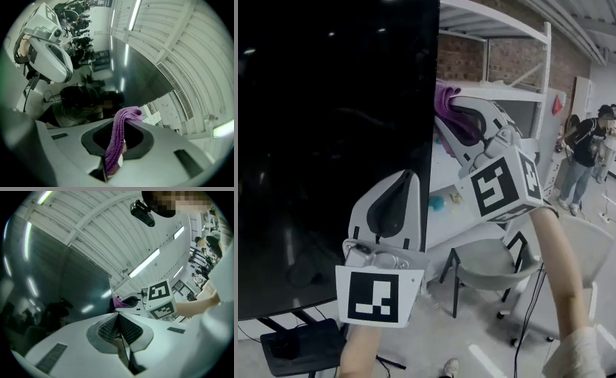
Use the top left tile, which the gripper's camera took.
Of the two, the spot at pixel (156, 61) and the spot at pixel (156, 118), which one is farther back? spot at pixel (156, 61)
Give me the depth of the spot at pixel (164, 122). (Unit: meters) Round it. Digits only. 0.91
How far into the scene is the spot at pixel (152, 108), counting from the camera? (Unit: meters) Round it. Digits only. 1.15
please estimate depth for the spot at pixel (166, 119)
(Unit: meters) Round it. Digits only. 0.88
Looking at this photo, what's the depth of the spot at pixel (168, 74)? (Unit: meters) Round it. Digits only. 0.80
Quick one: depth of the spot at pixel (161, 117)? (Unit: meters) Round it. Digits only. 0.99
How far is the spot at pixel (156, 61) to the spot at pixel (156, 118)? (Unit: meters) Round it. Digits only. 1.19
